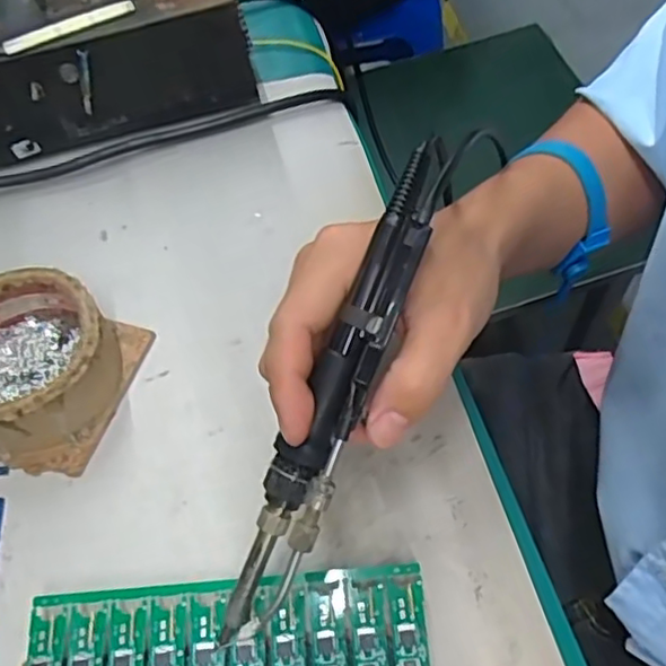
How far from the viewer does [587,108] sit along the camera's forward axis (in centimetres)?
41.8

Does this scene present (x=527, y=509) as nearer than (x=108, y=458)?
No

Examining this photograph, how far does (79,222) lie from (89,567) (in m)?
0.21

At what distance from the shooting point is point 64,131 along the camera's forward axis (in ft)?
1.43

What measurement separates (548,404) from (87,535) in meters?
0.39

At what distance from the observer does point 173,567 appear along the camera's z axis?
315 mm

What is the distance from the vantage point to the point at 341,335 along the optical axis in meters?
0.27

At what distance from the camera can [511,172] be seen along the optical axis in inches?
13.96

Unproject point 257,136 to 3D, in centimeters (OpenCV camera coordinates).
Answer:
(-4.7, -12.4, 44.9)

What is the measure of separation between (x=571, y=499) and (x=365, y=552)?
0.27 meters

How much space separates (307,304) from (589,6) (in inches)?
68.73

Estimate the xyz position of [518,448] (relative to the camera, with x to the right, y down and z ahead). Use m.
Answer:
(0.152, 0.095, 0.553)

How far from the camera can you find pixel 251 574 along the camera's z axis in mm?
277

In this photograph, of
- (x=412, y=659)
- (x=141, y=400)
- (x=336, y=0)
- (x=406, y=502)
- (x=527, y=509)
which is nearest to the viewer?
(x=412, y=659)

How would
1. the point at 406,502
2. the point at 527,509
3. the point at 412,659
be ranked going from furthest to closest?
the point at 527,509
the point at 406,502
the point at 412,659

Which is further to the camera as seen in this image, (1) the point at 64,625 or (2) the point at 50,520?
(2) the point at 50,520

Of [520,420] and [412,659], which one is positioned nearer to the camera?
[412,659]

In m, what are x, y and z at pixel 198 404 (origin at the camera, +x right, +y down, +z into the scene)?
(-0.069, 0.038, 0.358)

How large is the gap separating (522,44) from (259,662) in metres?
0.85

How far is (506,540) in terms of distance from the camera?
1.017ft

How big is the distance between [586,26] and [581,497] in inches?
60.13

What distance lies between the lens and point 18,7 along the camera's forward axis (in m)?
0.43

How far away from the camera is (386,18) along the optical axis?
3.344 ft
